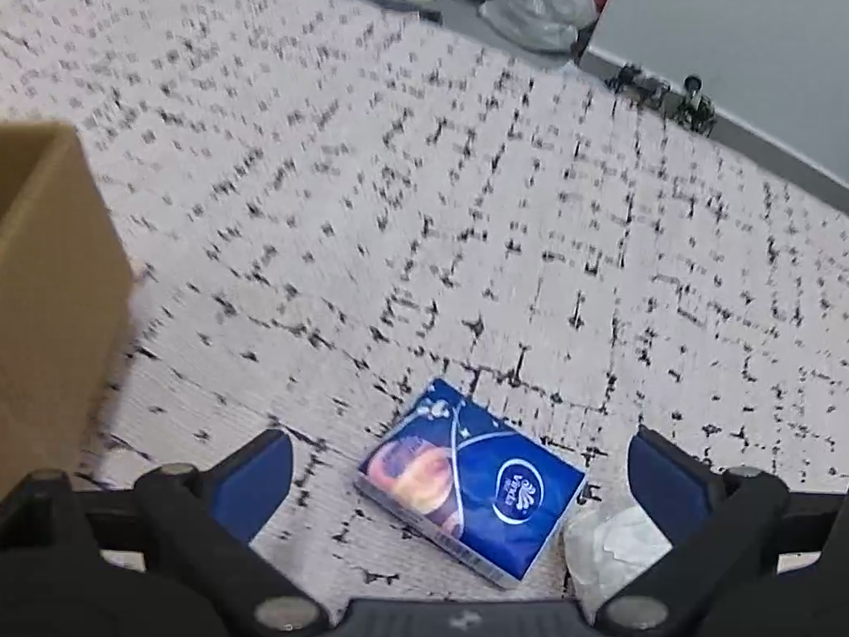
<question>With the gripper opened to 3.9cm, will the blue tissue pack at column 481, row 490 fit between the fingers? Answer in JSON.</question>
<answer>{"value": false}</answer>
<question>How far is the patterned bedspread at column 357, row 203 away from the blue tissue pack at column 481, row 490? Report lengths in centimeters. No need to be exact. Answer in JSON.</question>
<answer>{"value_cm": 17}</answer>
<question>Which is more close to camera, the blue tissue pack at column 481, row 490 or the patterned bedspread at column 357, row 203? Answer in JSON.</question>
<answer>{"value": "blue tissue pack"}</answer>
